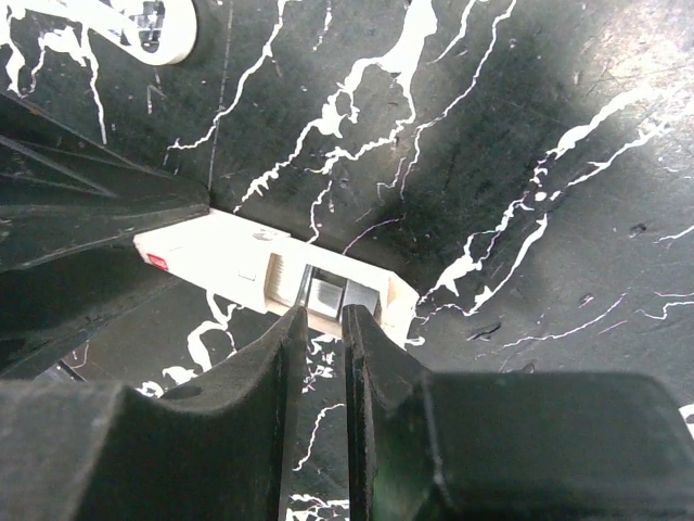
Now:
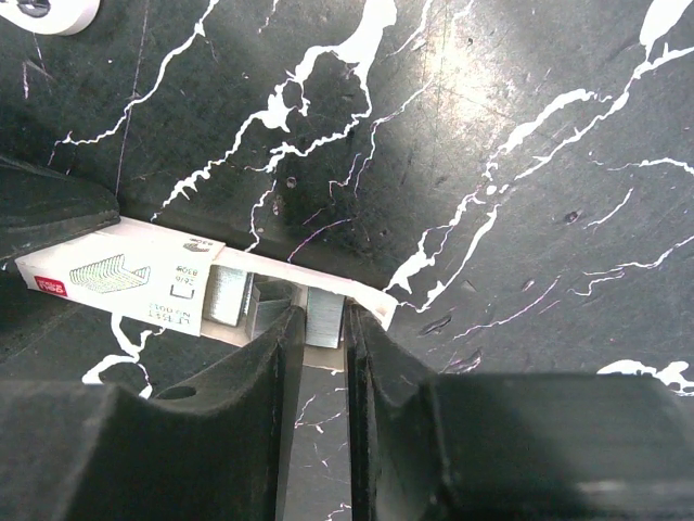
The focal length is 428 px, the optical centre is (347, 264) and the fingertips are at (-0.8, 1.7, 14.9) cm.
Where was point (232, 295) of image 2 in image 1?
[293, 281]
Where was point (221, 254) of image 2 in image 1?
[281, 244]
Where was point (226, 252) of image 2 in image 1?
[286, 242]
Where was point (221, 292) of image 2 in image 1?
[282, 276]
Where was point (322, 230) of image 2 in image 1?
[372, 228]
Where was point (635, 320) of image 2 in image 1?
out of view
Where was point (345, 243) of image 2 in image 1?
[393, 242]
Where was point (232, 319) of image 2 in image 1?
[292, 302]
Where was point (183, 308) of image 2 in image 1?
[249, 288]
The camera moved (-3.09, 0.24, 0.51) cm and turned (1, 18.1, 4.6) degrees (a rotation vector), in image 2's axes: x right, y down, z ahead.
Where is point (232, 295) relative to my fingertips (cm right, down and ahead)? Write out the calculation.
Same point in image 1: (293, 281)
Lens distortion: small
Corrected for the turn = (293, 281) rotated by (-1, -18.1, -4.6) degrees = (147, 301)
Parallax in x = 147 - 232 = -85 px
Pixels from centre = 147 - 347 = -200 px
Depth = (focal length · move right - pixels from centre · move ahead) / parallax = (428 · (-3.09) - (-200) · 0.51) / (-85) = (-1322.52 - (-102)) / (-85) = -1220.52 / (-85) = 14.4 cm
Right of the camera = (x - centre x) · depth / focal length = (232 - 347) · 14.4 / 428 = -3.9 cm
Down from the camera = (y - centre y) · depth / focal length = (295 - 264) · 14.4 / 428 = 1.0 cm
From the fingertips = (right, down, depth) - fingertips = (-3.9, 1.0, 14.4) - (-0.8, 1.7, 14.9) = (-3.1, -0.7, -0.5) cm
Would closing now pinch that exact spot? maybe
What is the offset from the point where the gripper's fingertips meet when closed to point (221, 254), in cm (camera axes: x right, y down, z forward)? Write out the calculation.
Same point in image 1: (281, 244)
Lens distortion: small
Corrected for the turn = (281, 244) rotated by (-1, -18.1, -4.6) degrees = (129, 262)
Parallax in x = 129 - 221 = -92 px
Pixels from centre = 129 - 347 = -218 px
Depth = (focal length · move right - pixels from centre · move ahead) / parallax = (428 · (-3.09) - (-218) · 0.51) / (-92) = (-1322.52 - (-111.18)) / (-92) = -1211.34 / (-92) = 13.2 cm
Right of the camera = (x - centre x) · depth / focal length = (221 - 347) · 13.2 / 428 = -3.9 cm
Down from the camera = (y - centre y) · depth / focal length = (254 - 264) · 13.2 / 428 = -0.3 cm
From the fingertips = (right, down, depth) - fingertips = (-3.9, -0.3, 13.2) - (-0.8, 1.7, 14.9) = (-3.1, -2.0, -1.7) cm
Would closing now pinch that exact spot? no
